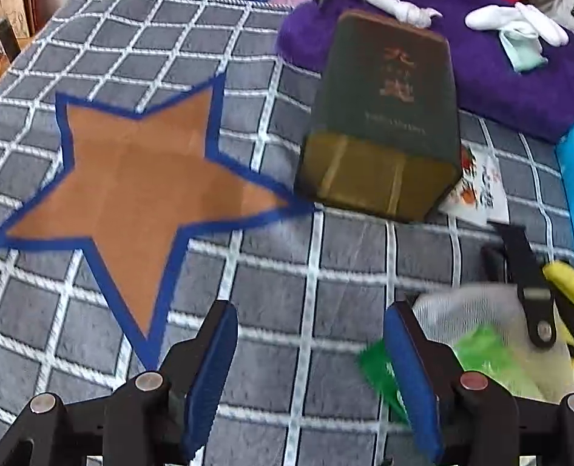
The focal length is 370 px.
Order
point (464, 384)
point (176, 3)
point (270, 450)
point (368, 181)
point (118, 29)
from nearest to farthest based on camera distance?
point (464, 384), point (270, 450), point (368, 181), point (118, 29), point (176, 3)

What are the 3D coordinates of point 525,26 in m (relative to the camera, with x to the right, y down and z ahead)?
(0.251, -0.219, 0.292)

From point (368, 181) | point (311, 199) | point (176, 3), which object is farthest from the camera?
point (176, 3)

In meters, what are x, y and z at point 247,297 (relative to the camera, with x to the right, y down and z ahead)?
(-0.020, 0.032, 0.184)

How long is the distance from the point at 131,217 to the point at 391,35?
7.46 inches

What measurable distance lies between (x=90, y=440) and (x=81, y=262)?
0.446 ft

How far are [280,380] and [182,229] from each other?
0.093 meters

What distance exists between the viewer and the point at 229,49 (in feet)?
0.872

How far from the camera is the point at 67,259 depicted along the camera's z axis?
18.0 centimetres

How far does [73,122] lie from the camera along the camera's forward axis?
8.56 inches

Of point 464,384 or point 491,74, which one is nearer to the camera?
point 464,384

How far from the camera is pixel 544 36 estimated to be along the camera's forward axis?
10.55 inches

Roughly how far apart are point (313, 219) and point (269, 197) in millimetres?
28

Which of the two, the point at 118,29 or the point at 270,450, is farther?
the point at 118,29

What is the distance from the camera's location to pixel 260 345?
173mm

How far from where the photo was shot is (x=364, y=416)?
163 millimetres

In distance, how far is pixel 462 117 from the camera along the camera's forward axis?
0.264m

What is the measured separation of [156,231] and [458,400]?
0.168 metres

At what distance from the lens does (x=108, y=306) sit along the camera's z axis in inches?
6.81

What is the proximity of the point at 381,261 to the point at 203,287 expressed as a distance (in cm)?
9.6

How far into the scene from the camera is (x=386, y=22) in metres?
0.209

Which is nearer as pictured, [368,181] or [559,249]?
[368,181]

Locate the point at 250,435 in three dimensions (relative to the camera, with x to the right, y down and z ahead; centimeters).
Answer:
(-1.8, 9.4, 15.5)
